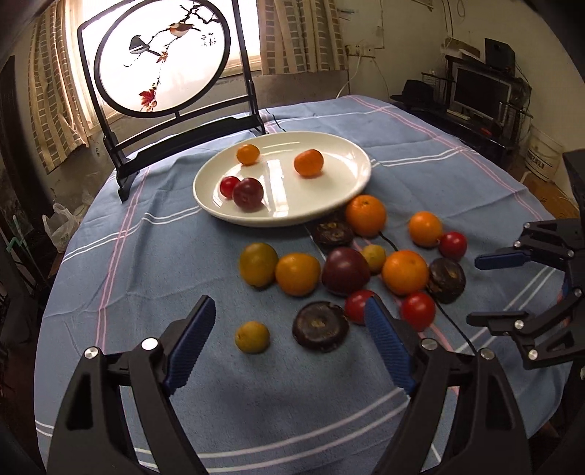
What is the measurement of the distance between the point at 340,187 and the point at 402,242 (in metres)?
0.11

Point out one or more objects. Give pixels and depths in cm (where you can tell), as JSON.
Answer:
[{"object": "black-framed round bird screen", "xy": [161, 58]}, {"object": "white plate", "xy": [328, 204], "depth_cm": 22.4}, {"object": "thin black cable", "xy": [454, 325]}, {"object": "dark plum", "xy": [249, 194], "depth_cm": 25.9}, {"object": "large plum", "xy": [345, 271], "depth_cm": 17.3}, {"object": "yellow fruit", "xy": [252, 336], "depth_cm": 15.5}]

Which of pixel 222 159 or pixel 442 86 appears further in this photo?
pixel 442 86

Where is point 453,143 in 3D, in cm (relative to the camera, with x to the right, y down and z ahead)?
(36.6, -21.5, 36.6)

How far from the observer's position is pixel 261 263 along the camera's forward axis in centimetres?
19.3

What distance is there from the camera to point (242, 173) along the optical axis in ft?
1.15

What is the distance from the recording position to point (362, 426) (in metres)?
0.11

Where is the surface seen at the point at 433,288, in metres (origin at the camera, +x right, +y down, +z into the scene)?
(0.126, 0.042, 0.164)

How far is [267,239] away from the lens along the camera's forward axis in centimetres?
25.1

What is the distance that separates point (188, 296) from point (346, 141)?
0.33 m

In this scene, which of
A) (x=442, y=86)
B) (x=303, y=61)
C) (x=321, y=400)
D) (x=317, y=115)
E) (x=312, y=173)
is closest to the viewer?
(x=321, y=400)

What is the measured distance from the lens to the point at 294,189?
12.00 inches

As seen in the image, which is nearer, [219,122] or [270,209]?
[270,209]

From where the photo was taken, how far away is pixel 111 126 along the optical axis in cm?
80.6

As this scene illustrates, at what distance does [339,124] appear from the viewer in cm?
49.6

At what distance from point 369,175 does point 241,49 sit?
38.6 cm

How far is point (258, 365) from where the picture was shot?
0.506 ft

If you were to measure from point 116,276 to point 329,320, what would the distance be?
10.66 inches
